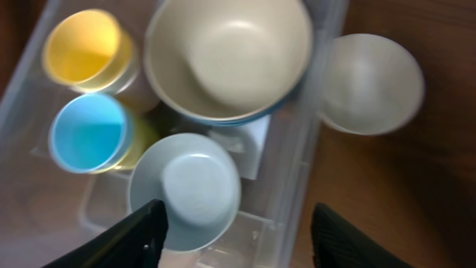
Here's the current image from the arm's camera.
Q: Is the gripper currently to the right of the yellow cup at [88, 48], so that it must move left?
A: yes
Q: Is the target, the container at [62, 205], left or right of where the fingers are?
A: It's left for the container at [62, 205].
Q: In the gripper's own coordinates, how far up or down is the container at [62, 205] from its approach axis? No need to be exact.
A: The gripper's vertical error to the container at [62, 205], expressed in its own frame, is 6 inches down.
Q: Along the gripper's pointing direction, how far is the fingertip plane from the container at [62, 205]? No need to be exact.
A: Estimated 7 inches.
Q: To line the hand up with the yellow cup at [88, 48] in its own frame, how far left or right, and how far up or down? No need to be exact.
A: It's 6 inches left and 2 inches up in the gripper's frame.
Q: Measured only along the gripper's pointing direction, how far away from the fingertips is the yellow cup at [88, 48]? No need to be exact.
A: Around 7 inches forward.
